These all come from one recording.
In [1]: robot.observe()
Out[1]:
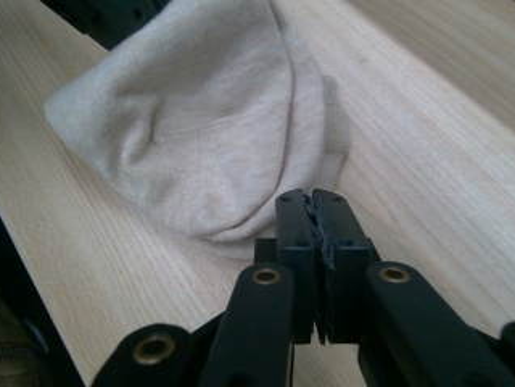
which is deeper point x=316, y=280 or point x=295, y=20 point x=295, y=20
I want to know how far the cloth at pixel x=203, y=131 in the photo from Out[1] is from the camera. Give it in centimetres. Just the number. 12.2
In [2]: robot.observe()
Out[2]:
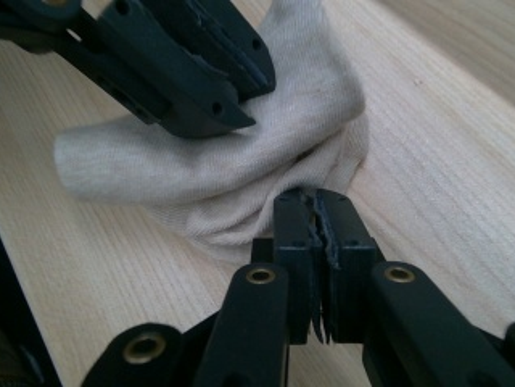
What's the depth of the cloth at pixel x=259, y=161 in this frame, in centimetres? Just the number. 8.9
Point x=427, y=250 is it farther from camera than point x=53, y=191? No
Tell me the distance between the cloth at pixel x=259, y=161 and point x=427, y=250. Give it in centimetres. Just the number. 6.1
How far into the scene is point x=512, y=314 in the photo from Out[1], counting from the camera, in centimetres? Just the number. 10.5
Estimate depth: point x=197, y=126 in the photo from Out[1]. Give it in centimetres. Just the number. 12.2
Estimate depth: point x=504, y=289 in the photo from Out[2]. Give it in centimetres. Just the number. 9.8
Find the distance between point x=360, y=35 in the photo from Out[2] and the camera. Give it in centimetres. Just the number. 13.8
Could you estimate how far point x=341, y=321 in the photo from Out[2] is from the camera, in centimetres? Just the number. 6.4
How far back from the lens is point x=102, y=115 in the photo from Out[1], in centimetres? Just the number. 11.8
